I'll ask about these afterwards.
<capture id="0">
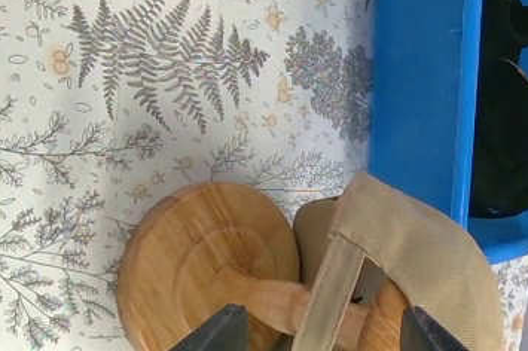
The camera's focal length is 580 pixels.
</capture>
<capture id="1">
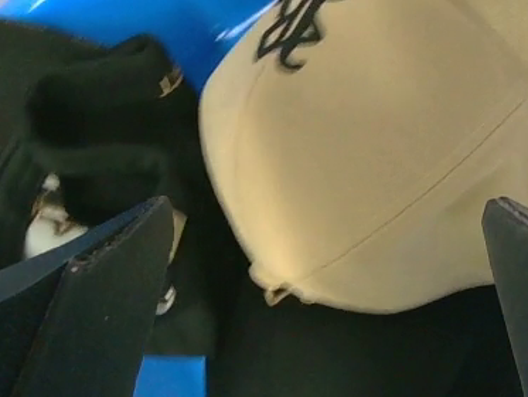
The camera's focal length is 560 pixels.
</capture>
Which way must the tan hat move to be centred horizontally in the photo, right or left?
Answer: Left.
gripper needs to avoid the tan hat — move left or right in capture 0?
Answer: Left.
